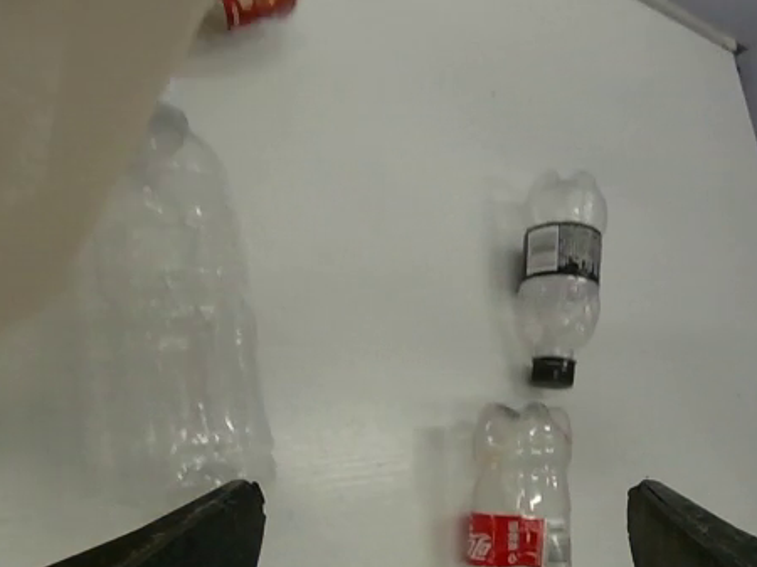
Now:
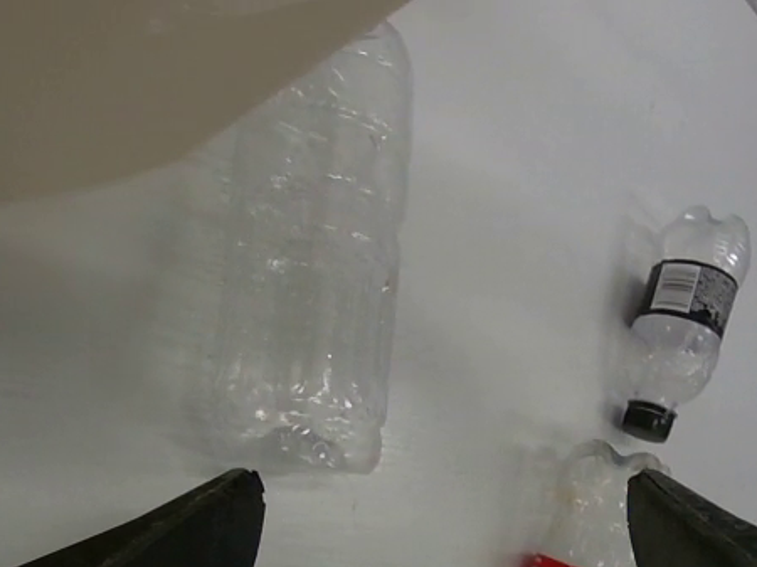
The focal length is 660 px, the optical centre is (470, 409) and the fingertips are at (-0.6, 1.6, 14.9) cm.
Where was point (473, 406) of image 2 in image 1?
[372, 405]
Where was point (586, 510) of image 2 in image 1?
[496, 465]
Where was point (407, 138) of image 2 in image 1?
[231, 217]
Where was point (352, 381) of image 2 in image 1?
[227, 420]
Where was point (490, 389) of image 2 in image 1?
[386, 387]
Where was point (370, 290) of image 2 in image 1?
[226, 345]
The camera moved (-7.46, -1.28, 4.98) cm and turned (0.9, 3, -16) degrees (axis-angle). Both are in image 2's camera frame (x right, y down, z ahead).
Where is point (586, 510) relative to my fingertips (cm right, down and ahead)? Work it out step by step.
Match in image 1: (496, 465)
Lens distortion: small
With the camera's turn undone = (496, 465) rotated by (-0.9, -3, 16) degrees = (444, 476)
Shift in x = 444 - 586 = -142 px
Pixels from centre = 444 - 470 = -26 px
Depth = (focal length · move right - pixels from centre · move ahead) / shift = (660 · (-7.46) - (-26) · 4.98) / (-142) = (-4923.6 - (-129.48)) / (-142) = -4794.12 / (-142) = 33.8 cm
Right of the camera = (x - centre x) · depth / focal length = (586 - 470) · 33.8 / 660 = 5.9 cm
Down from the camera = (y - centre y) · depth / focal length = (510 - 409) · 33.8 / 660 = 5.2 cm
From the fingertips = (right, down, depth) - fingertips = (5.9, 5.2, 33.8) - (-0.6, 1.6, 14.9) = (6.5, 3.6, 18.9) cm
Between the fingers? no
